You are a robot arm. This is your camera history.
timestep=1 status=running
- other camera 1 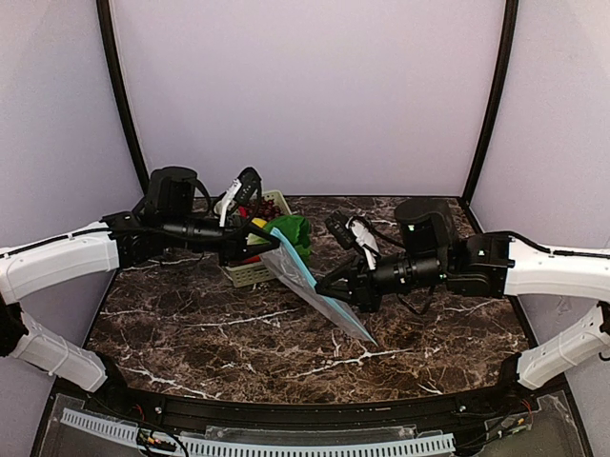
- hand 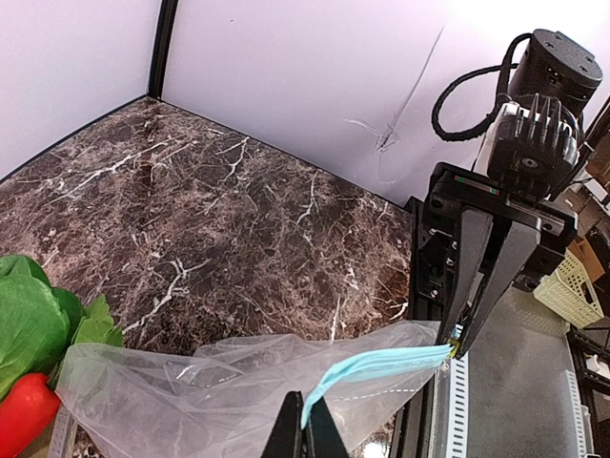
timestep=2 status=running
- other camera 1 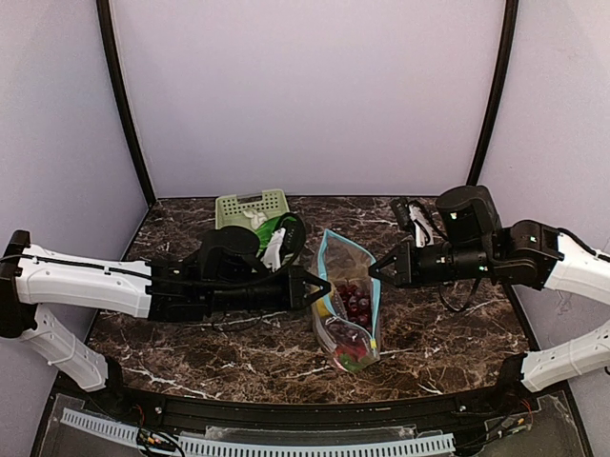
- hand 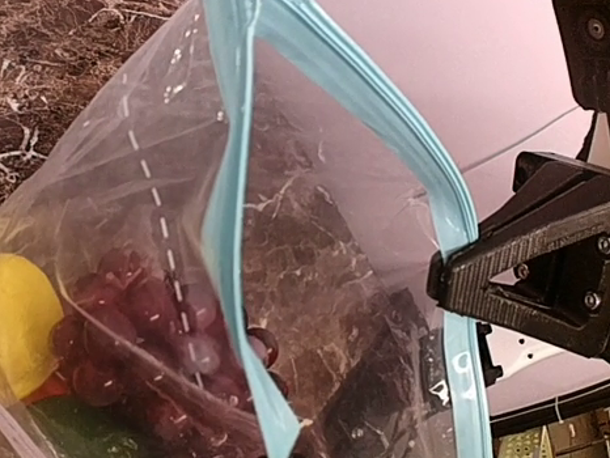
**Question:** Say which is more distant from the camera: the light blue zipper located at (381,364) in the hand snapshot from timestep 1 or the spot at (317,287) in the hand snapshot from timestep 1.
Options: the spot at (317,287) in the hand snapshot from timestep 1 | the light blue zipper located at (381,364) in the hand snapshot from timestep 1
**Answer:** the spot at (317,287) in the hand snapshot from timestep 1

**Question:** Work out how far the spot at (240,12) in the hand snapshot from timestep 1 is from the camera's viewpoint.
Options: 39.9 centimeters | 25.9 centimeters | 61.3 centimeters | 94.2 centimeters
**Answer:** 61.3 centimeters

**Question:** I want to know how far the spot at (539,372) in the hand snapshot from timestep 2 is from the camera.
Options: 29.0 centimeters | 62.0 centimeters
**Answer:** 62.0 centimeters

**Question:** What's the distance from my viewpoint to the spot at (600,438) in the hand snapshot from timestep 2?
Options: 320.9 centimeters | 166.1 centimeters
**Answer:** 320.9 centimeters

